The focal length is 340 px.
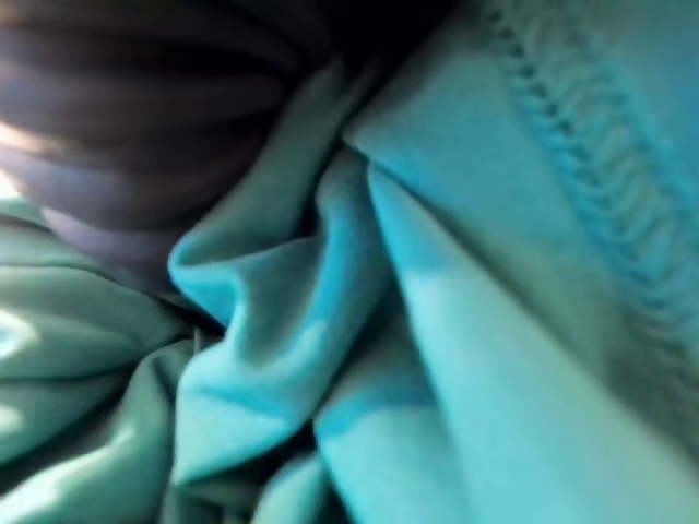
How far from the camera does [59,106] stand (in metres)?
0.065

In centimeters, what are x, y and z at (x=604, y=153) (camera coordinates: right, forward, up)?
(4.3, 5.5, 2.0)

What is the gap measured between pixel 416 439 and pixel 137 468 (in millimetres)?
56

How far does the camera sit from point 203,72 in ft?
0.216

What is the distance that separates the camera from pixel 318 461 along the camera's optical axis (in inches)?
2.53

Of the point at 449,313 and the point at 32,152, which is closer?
the point at 449,313

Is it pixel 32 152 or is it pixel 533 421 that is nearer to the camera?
pixel 533 421

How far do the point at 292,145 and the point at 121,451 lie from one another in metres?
0.072

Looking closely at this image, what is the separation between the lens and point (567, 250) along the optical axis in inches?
2.19

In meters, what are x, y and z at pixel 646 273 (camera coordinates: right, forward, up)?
(0.047, 0.052, 0.001)

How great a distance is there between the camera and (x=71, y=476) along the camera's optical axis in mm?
67

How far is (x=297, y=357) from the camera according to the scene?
66 millimetres

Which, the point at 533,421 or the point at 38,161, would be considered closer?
the point at 533,421

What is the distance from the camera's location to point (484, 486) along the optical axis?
0.054 meters

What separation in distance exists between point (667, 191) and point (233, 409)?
0.081 meters

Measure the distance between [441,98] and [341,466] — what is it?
0.068 m

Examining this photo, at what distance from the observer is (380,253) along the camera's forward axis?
2.54 inches

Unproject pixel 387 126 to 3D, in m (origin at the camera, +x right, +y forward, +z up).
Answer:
(0.010, 0.064, 0.028)

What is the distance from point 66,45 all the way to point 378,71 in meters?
0.054

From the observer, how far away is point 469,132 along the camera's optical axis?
0.061m

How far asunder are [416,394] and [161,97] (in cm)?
7.2
